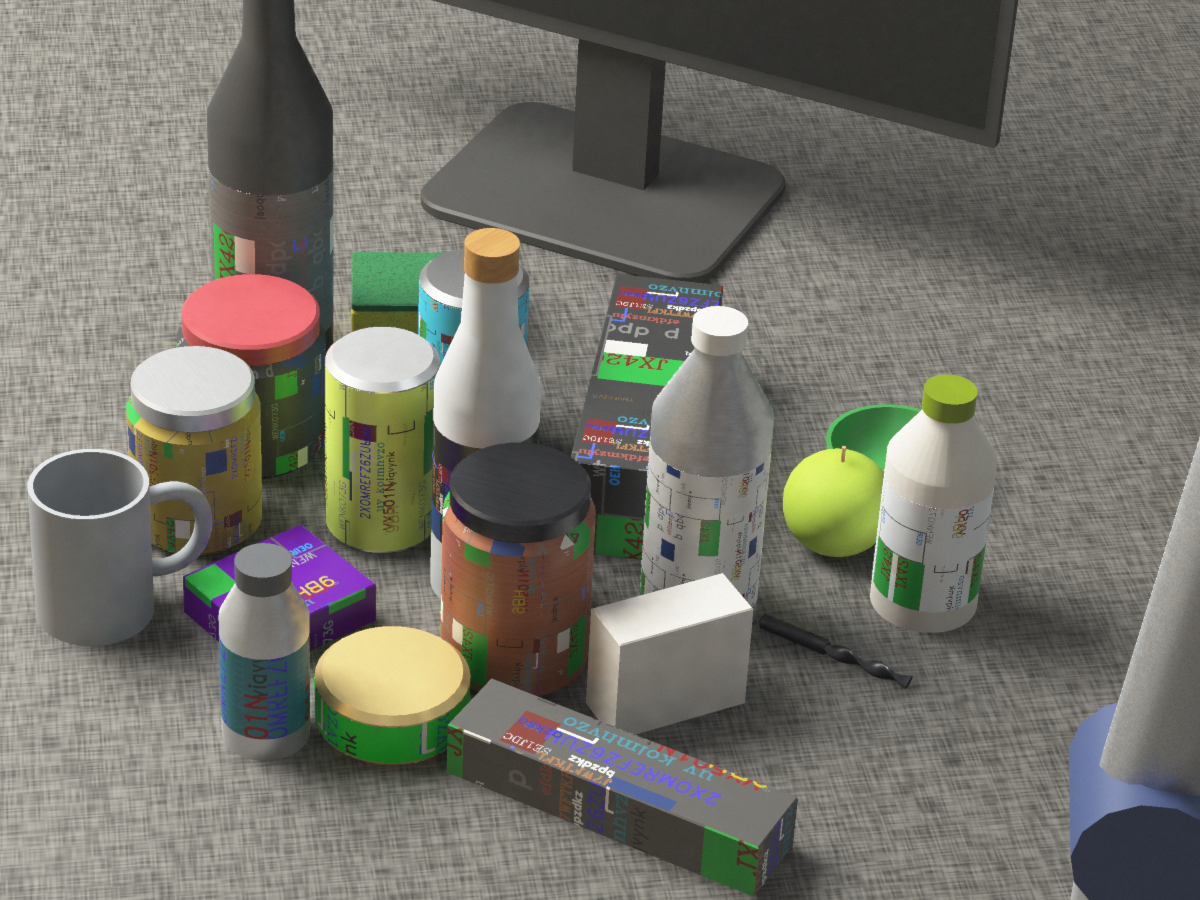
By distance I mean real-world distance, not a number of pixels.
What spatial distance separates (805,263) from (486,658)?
0.520 meters

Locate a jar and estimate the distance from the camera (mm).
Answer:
(198, 442), 1849 mm

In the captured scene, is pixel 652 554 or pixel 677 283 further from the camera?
pixel 677 283

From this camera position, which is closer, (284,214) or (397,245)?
(284,214)

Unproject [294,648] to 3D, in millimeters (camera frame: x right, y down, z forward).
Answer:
(-162, 105, 1719)

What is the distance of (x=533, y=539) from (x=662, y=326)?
30.2 centimetres

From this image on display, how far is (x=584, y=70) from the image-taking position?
2218 mm

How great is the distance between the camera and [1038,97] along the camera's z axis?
7.891ft

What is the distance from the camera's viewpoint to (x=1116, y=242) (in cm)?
224.0

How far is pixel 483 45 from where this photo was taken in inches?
95.74

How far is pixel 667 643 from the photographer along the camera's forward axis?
1.758 m

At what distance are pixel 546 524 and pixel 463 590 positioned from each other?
0.067 m

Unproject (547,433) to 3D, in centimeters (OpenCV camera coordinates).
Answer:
(-3.3, -1.0, 202.0)

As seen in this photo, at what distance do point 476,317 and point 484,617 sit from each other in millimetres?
164

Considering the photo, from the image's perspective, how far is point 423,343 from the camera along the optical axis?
6.151 feet

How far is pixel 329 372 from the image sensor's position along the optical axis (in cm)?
185.4

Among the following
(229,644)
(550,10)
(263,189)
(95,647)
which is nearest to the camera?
(229,644)

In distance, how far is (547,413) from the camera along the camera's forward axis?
2038 mm
